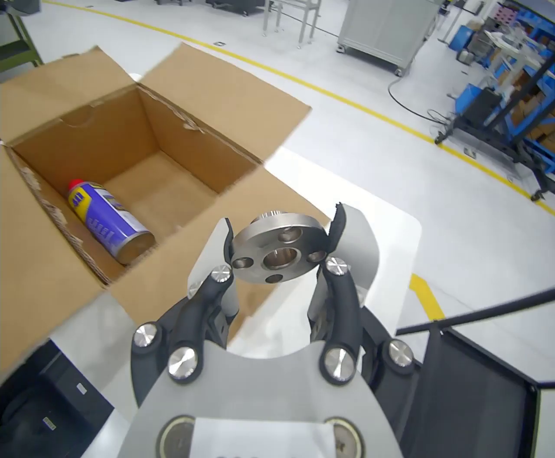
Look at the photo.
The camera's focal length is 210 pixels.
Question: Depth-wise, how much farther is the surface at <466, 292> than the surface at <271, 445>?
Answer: 1.024 metres

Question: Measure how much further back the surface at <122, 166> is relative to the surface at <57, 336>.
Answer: 0.154 metres

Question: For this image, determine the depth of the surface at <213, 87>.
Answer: 0.338 metres

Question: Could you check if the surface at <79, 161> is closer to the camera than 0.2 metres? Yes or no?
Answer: no

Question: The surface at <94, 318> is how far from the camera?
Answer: 0.315 metres

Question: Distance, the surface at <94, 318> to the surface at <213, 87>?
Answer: 0.423 metres

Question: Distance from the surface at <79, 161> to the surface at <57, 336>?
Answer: 0.304 metres

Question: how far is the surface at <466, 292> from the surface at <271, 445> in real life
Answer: 1.533 metres

